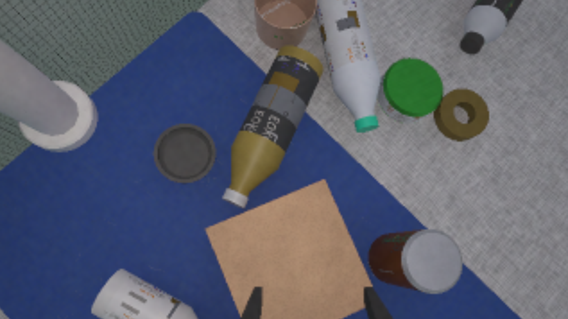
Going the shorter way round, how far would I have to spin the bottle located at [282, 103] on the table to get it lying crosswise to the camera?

66 degrees

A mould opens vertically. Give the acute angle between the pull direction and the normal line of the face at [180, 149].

0 degrees

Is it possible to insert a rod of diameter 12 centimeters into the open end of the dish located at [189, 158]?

nope

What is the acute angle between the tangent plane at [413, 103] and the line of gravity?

88 degrees

